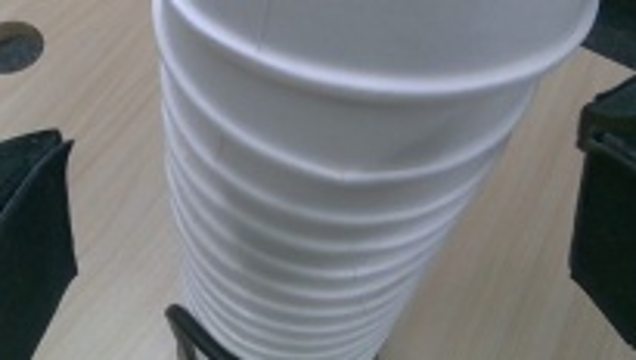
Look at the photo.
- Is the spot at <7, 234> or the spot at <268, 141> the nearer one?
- Should be the spot at <7, 234>.
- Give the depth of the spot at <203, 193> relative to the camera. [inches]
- Around 6.2 inches.
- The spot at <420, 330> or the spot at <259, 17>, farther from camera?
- The more distant is the spot at <420, 330>.
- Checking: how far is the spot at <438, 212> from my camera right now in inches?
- Roughly 6.2 inches from the viewpoint.
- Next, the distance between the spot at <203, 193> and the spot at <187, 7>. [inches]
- Around 2.2 inches.
